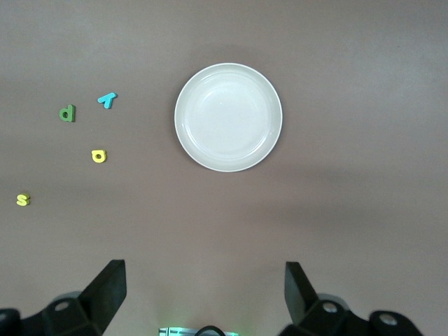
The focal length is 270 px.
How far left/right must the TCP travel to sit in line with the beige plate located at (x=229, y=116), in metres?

0.021 m to the right

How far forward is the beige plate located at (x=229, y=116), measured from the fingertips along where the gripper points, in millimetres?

around 369 mm

